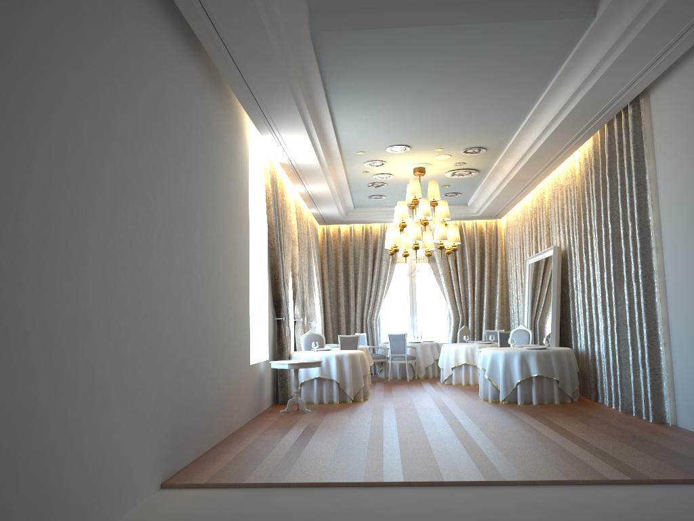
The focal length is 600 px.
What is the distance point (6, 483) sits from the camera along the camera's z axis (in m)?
3.01

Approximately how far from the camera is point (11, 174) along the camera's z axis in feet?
10.3

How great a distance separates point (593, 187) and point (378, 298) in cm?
769

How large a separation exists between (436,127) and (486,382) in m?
4.30

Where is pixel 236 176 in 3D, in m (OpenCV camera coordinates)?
(-1.48, -1.13, 8.08)

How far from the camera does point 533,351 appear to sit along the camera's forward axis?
954cm

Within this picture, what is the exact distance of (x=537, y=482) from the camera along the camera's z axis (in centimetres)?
488

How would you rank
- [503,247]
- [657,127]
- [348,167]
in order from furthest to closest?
[503,247] > [348,167] > [657,127]

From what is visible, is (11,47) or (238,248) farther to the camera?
(238,248)

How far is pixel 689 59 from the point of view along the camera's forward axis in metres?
6.65

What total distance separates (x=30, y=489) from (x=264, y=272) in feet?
22.7

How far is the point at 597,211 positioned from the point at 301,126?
4723mm

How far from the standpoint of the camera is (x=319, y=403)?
396 inches

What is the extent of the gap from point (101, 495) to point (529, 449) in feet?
13.3

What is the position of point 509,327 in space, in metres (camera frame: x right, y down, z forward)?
(4.37, 1.80, 16.17)

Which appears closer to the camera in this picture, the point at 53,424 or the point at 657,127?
the point at 53,424

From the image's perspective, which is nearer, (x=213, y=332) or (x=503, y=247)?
(x=213, y=332)

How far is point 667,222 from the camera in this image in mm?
7284

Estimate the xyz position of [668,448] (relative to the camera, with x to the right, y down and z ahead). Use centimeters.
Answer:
(318, 186, 595)

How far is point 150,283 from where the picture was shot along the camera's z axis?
4.97 m

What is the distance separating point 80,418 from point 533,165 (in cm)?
903

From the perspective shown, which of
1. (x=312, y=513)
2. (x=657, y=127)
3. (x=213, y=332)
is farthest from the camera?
(x=657, y=127)

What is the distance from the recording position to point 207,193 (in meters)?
6.69
